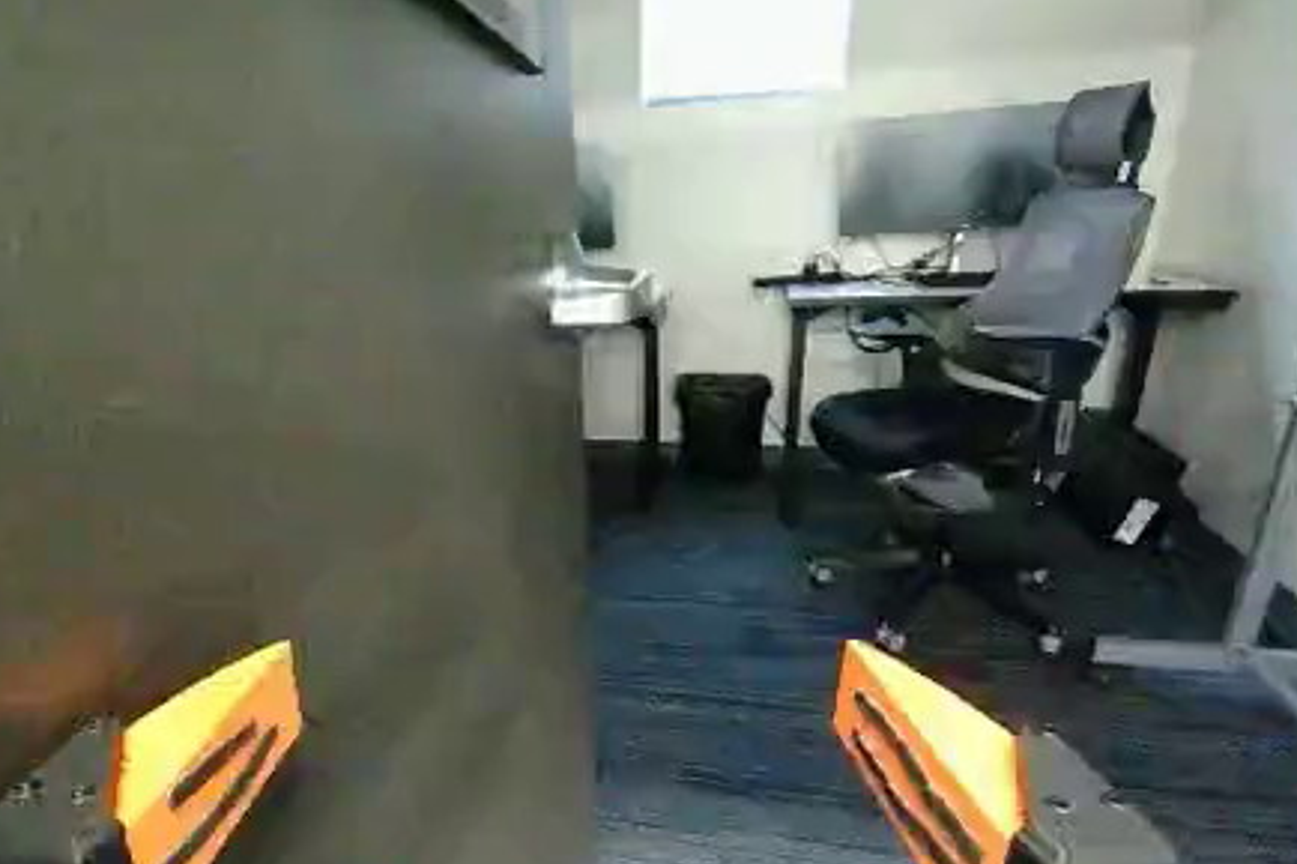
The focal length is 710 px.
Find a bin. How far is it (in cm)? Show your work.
Position in the image: (724, 426)
Edges: (680, 425), (761, 430)
Span in the image = √((761 − 680)² + (430 − 425)²) = 81 px
Real span ≈ 31.5 cm
Distance from the camera = focal length × real span / span in the image = 710 × 31.5 / 81 = 276.1 cm
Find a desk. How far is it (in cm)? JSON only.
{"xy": [1181, 297], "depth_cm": 207.9}
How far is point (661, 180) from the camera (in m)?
2.763
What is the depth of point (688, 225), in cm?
280.0
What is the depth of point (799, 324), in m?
2.734
